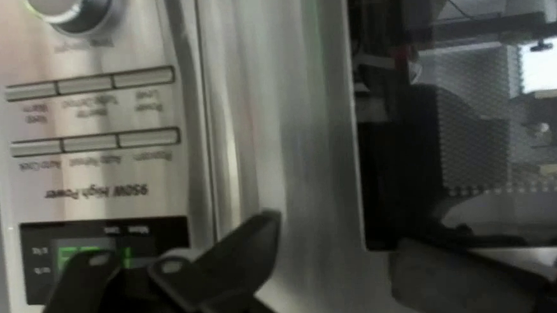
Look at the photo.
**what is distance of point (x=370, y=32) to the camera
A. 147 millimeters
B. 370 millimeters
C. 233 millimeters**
A.

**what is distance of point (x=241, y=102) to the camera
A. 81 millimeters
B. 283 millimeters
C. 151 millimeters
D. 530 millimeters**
C.

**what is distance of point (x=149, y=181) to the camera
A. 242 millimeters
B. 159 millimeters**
B.

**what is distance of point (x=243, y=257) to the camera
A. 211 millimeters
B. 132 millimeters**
B.

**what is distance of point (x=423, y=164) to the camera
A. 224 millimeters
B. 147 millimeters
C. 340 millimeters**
B.

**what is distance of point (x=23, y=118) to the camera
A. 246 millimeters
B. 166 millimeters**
B.

